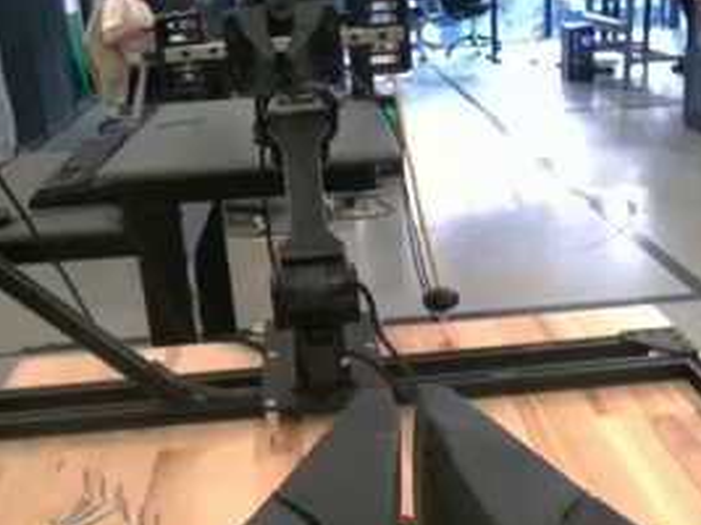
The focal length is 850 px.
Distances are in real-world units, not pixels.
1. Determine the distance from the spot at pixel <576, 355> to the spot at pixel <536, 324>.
4 inches
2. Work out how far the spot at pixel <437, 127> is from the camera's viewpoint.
223 inches
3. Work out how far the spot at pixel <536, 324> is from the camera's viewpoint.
39 inches
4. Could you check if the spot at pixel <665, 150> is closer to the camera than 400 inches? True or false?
true
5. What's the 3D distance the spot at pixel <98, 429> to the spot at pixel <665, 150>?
184 inches
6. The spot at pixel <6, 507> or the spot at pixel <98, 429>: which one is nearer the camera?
the spot at pixel <6, 507>
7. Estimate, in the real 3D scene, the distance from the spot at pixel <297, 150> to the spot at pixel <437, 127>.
193 inches
